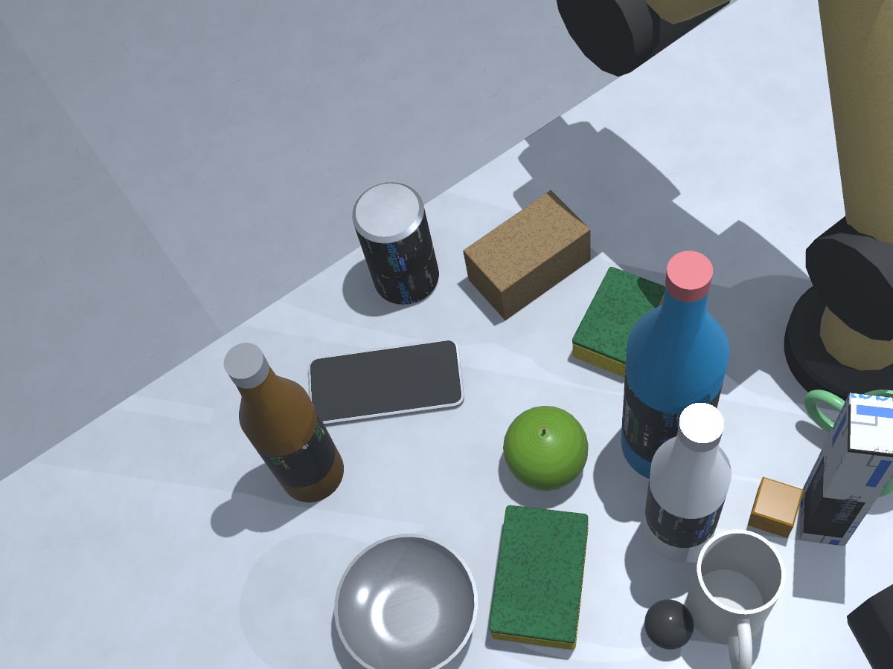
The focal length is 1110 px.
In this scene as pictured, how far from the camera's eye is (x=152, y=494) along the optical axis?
1036 millimetres

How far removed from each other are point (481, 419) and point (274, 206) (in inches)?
50.18

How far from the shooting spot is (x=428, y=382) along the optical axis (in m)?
1.05

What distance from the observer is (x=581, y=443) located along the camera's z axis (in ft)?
3.13

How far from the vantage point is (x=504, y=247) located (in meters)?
1.05

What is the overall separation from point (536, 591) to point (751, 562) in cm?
17.6

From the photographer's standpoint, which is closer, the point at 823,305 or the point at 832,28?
the point at 832,28

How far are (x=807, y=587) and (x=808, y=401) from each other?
0.16m

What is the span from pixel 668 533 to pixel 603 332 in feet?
0.69

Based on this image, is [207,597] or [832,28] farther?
[207,597]

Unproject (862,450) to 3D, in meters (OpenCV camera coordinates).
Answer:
(0.285, 0.080, 0.764)

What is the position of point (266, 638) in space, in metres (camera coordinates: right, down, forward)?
(-0.156, 0.263, 0.960)

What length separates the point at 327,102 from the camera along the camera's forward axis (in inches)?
91.08

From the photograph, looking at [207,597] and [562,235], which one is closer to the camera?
[207,597]

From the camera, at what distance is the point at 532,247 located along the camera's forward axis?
104.7 cm

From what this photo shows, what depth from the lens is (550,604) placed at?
91.5 centimetres

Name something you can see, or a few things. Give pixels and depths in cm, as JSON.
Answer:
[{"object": "box", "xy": [527, 254], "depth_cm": 104.4}, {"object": "sponge", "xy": [539, 577], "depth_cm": 92.6}]

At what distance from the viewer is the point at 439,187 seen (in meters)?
2.18
